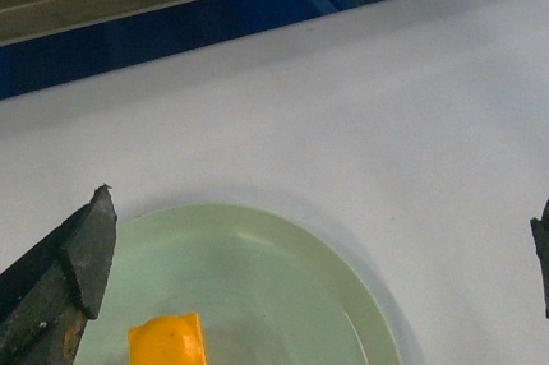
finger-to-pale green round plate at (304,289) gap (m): 0.180
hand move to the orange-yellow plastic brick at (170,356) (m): left: 0.048, then down: 0.107, then forward: 0.042
